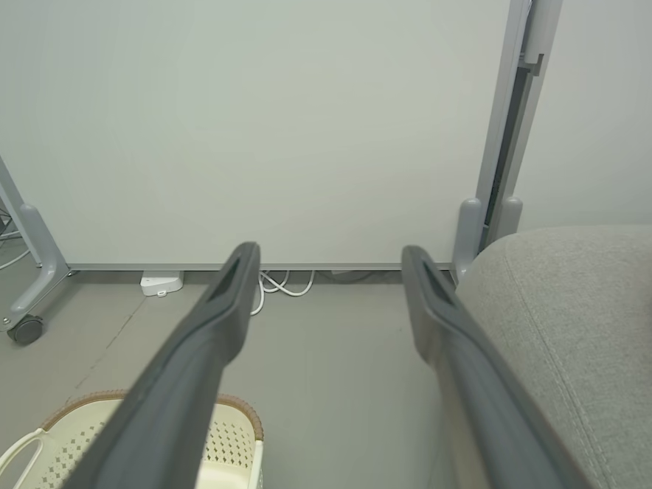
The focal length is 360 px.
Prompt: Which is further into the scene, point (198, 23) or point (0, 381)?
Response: Point (0, 381) is deeper.

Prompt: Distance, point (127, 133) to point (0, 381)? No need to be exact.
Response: ~55 cm

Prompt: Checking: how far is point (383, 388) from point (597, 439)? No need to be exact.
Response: It's about 45 cm.

